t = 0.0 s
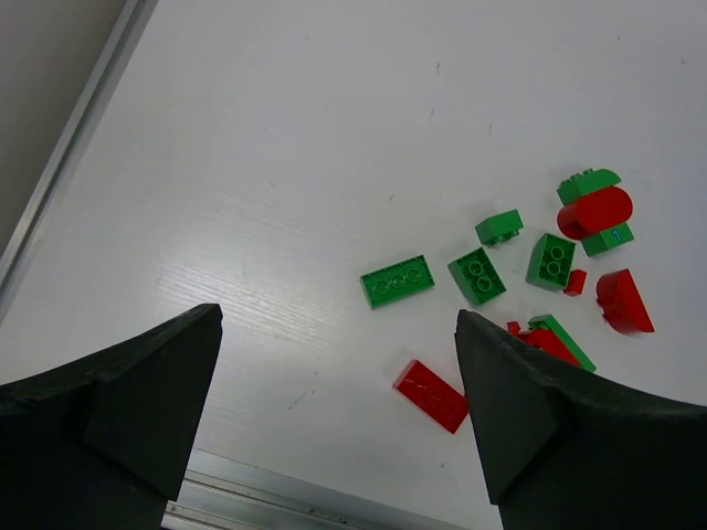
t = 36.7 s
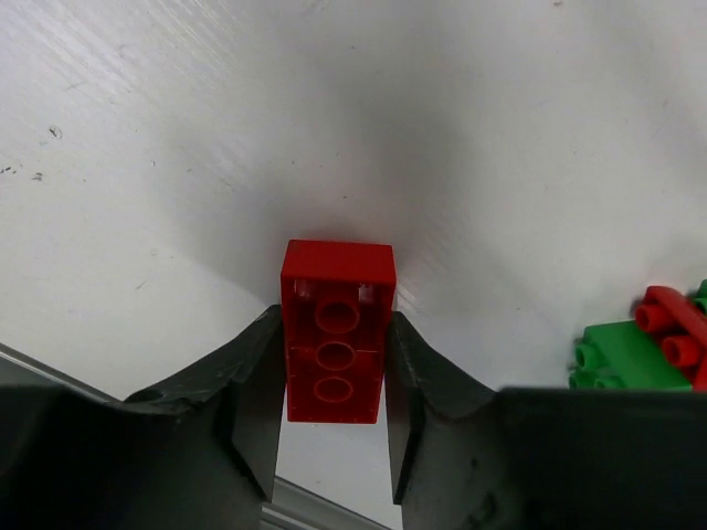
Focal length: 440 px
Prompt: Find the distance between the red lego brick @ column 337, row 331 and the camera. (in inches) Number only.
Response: 5.0

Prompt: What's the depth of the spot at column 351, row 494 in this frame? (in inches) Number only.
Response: 8.8

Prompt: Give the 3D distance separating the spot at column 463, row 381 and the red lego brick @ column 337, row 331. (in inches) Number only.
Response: 1.9

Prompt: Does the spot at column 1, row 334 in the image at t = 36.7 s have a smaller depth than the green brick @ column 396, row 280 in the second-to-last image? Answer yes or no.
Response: yes

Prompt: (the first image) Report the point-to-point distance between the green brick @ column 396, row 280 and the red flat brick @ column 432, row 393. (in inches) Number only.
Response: 4.1

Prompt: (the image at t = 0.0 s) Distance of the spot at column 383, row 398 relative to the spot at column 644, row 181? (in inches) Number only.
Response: 14.3

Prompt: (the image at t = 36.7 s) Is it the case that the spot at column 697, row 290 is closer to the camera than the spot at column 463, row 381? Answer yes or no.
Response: no

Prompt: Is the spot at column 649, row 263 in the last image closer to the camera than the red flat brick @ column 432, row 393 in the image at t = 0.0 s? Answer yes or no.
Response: yes

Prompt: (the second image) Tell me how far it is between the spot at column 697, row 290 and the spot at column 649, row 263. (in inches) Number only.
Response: 1.0

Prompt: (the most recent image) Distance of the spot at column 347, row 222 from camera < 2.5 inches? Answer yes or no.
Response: no

